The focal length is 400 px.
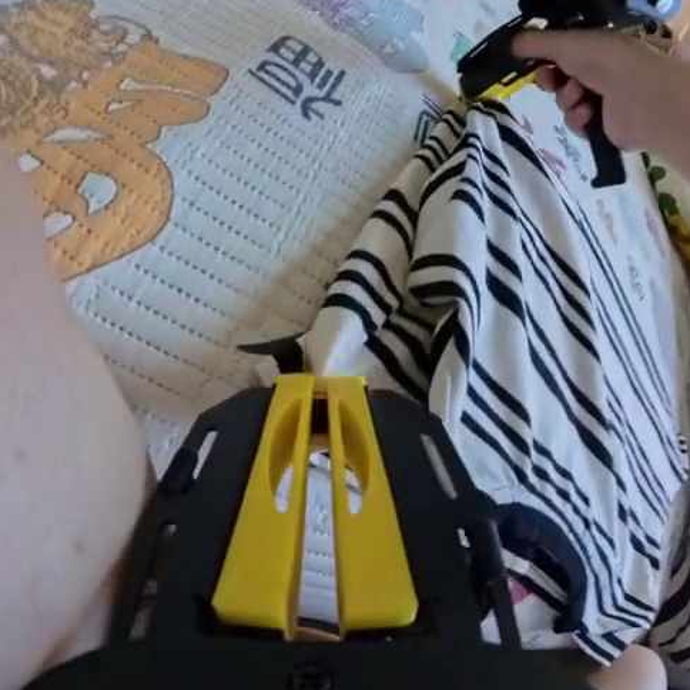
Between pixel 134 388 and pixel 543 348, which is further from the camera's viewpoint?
pixel 543 348

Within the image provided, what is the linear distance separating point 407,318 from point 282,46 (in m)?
0.26

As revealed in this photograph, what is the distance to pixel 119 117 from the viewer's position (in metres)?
0.20

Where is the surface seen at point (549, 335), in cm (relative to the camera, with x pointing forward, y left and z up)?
(35.2, -19.3, 1.0)

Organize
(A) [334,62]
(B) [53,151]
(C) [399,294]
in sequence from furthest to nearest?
(A) [334,62] → (C) [399,294] → (B) [53,151]

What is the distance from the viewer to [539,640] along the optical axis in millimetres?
371

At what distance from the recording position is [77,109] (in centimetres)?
19.0

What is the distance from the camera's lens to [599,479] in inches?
14.21

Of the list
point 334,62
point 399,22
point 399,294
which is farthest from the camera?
point 399,22

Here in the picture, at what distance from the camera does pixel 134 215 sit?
0.20 metres

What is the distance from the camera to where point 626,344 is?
529mm

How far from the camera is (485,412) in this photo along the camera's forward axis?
286 mm

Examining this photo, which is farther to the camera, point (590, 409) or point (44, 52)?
point (590, 409)

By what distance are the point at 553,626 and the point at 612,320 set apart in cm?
41.0

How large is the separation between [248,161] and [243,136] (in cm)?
2.1

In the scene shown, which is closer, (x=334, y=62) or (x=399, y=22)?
(x=334, y=62)

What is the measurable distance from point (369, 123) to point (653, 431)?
2.101 ft

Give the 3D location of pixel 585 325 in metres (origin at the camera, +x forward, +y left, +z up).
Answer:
(0.378, -0.250, 0.022)

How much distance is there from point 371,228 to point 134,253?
0.505 feet

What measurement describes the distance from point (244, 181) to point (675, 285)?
118.4 centimetres

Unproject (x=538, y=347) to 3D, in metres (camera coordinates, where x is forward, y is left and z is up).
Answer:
(0.337, -0.173, 0.000)

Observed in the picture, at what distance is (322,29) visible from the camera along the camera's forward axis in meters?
0.32

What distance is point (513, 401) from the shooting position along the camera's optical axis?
0.973 feet
